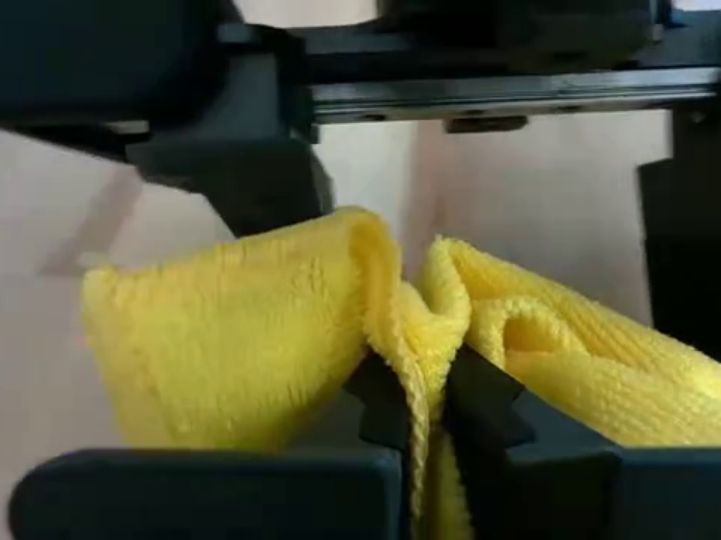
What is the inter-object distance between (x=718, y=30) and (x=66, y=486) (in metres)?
0.131

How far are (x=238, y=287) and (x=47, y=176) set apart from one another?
108 millimetres

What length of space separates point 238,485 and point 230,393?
52 mm

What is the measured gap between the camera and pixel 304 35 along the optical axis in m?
0.093

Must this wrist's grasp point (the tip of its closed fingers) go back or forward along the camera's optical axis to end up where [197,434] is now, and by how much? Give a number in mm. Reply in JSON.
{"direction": "back", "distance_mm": 24}

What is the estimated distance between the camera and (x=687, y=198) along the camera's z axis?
0.407 ft

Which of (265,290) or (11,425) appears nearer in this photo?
(265,290)

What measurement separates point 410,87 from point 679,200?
8.1cm

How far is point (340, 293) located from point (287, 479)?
0.188 ft

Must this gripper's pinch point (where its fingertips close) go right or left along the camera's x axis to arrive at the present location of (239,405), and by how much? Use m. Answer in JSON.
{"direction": "left", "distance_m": 0.036}

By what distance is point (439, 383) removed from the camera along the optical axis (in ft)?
0.267

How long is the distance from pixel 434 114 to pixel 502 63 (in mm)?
17

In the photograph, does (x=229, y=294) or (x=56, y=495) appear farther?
(x=229, y=294)

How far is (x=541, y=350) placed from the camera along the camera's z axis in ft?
0.318

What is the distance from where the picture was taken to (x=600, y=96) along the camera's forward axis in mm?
105

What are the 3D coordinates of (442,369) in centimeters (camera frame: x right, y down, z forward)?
(1.4, 1.7, 8.3)

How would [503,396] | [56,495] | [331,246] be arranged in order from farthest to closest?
[331,246] → [503,396] → [56,495]

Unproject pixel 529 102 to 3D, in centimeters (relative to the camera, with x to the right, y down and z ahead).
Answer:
(3.7, -3.7, 10.6)

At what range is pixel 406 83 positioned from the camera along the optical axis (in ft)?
0.333

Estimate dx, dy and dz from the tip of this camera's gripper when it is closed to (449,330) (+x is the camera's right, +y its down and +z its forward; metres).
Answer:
(0.002, -0.007, -0.016)

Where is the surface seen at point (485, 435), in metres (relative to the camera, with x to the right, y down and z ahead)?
(0.016, 0.021, 0.062)

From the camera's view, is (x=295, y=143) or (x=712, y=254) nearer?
(x=295, y=143)

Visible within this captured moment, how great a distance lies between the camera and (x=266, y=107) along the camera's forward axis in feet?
0.289

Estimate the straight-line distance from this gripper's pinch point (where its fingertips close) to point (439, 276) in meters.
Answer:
0.018

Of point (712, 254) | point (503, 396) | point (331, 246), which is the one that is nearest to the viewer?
point (503, 396)

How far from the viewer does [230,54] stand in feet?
0.291

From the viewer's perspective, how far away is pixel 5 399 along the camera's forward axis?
115mm
